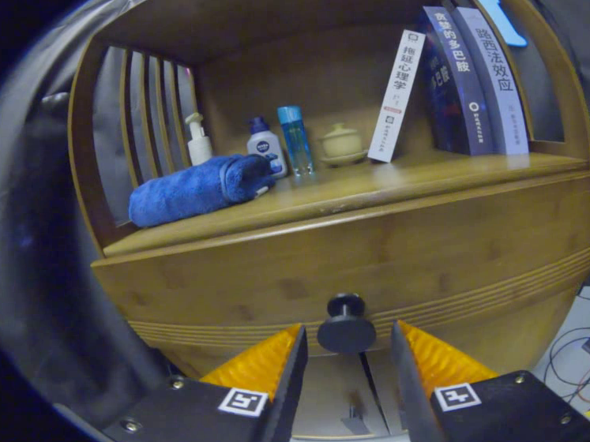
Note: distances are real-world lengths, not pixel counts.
point-to-point distance point (454, 376)–point (317, 264): 5.2 inches
point (454, 376) camera range: 2.7 inches
point (281, 197) camera range: 10.0 inches
point (317, 264) z distance from camera: 7.5 inches
